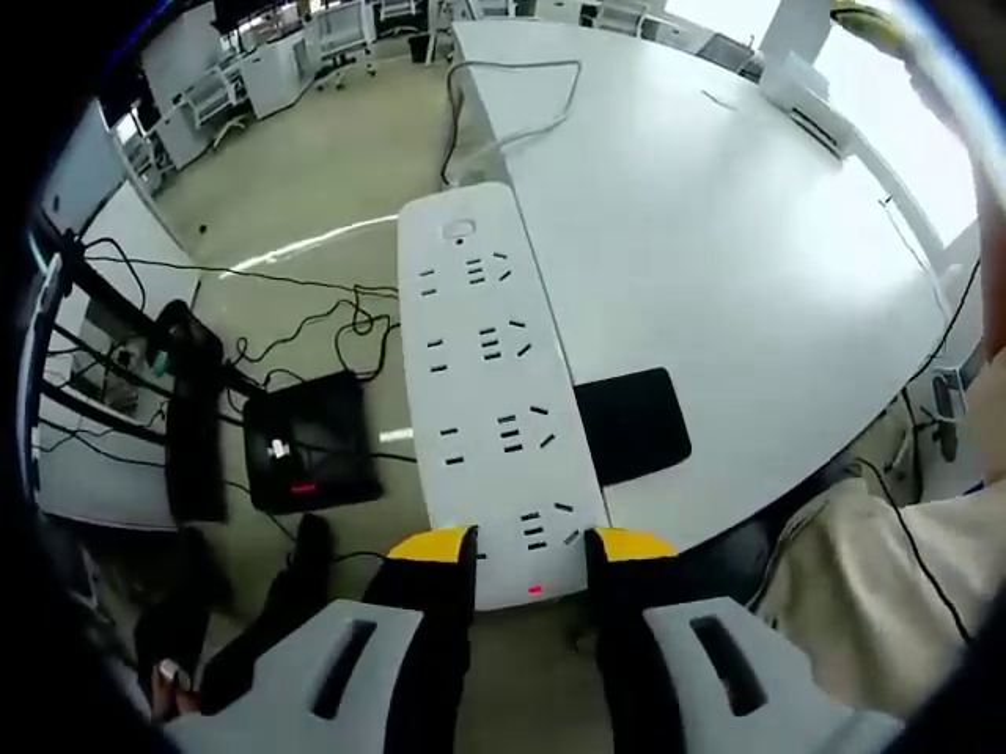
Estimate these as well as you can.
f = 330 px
**Question:** depth of the white power strip at column 494, row 385
(A) 3.5 cm
(B) 14.4 cm
(C) 29.1 cm
(D) 7.1 cm
**Answer:** B

**Question:** depth of the small red light at column 536, row 589
(A) 21.6 cm
(B) 11.6 cm
**Answer:** B

**Question:** depth of the black box at column 307, row 445
(A) 76.7 cm
(B) 109.4 cm
(C) 156.0 cm
**Answer:** A

**Question:** depth of the white table at column 739, row 252
(A) 21.2 cm
(B) 11.3 cm
**Answer:** A

**Question:** depth of the switch at column 458, row 230
(A) 17.2 cm
(B) 30.1 cm
(C) 9.9 cm
**Answer:** A

**Question:** is the white power strip at column 494, row 385 thinner than 5 cm across
(A) Yes
(B) No
**Answer:** B

